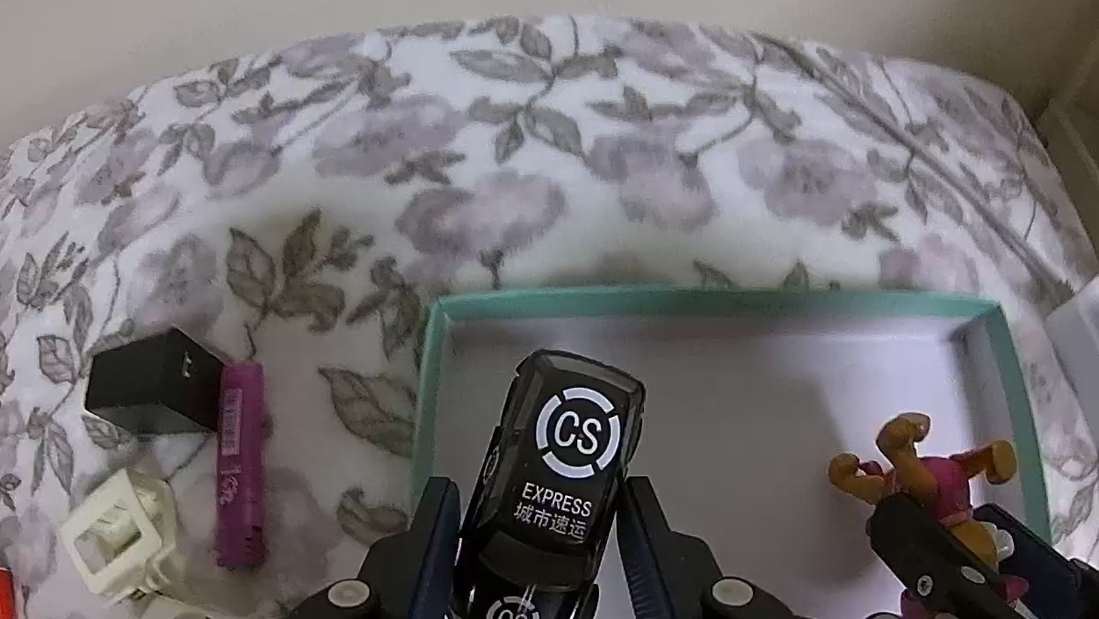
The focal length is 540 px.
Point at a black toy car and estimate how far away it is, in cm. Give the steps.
Position in the image: (537, 521)
Opposite edges: (475, 487), (611, 522)
Apparent span = √((611 − 475)² + (522 − 487)²) = 140 px
Actual span ≈ 2.9 cm
Depth = focal length × actual span ÷ apparent span = 540 × 2.9 ÷ 140 = 11.2 cm
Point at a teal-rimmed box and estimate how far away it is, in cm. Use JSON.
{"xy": [806, 308], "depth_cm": 17.8}
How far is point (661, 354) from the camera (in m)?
0.193
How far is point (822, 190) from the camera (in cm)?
22.4
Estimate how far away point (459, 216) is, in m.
0.225
